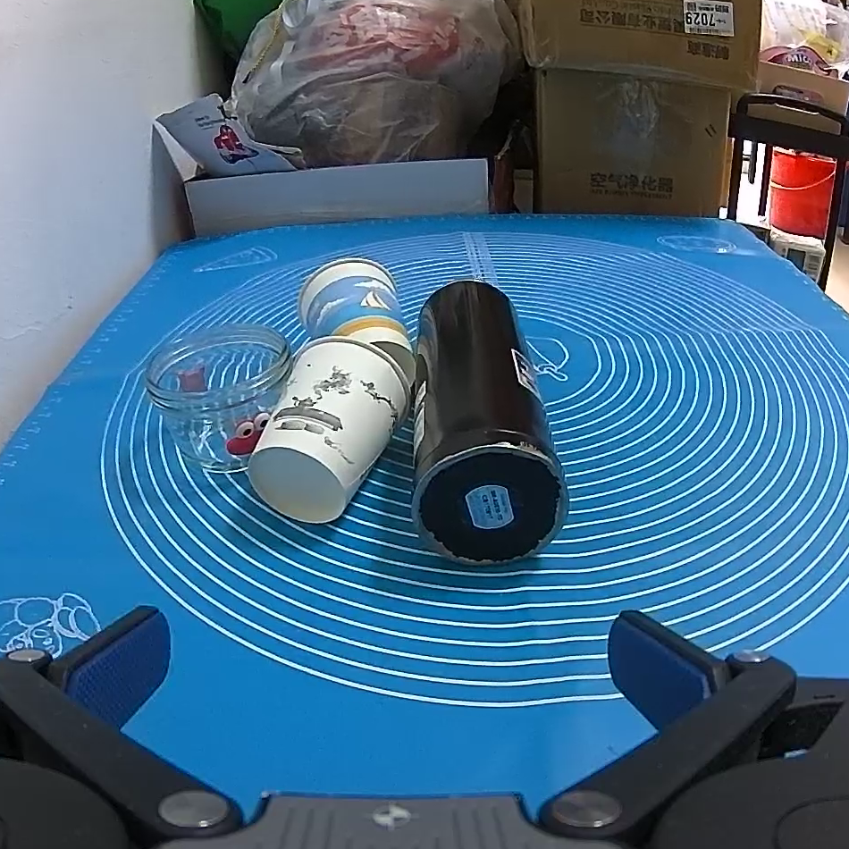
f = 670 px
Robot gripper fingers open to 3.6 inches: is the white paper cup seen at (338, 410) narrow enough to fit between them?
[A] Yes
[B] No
[A]
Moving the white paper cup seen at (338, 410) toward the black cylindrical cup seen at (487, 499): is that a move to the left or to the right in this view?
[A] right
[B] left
[A]
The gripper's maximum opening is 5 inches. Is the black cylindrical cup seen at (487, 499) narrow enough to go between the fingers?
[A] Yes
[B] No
[A]
